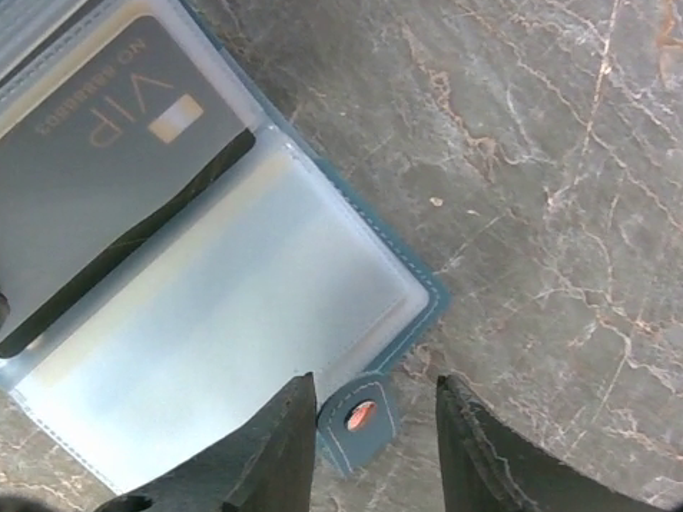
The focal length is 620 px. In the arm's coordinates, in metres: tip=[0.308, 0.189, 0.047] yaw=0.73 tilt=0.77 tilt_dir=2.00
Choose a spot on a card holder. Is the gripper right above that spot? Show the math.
Card holder: pixel (257, 286)
Spot straight below the gripper: (357, 369)
Gap right in the image ≈ -0.025 m
Gap up in the image ≈ 0.023 m
Image right, in the arm's axes = (cos(yaw), sin(yaw)) = (cos(0.73), sin(0.73)) = (0.745, 0.667)
Image up, in the arm's axes = (-sin(yaw), cos(yaw)) = (-0.667, 0.745)
Move = gap right × image right + gap up × image up = -0.025 × (0.745, 0.667) + 0.023 × (-0.667, 0.745) = (-0.034, 0.000) m
Target = tip + move = (0.308, 0.189) + (-0.034, 0.000) = (0.274, 0.189) m
Length of the move = √((-0.034)² + 0.000²) = 0.034 m
Lined up (within 0.02 m)? 0.034 ≥ 0.02, so no
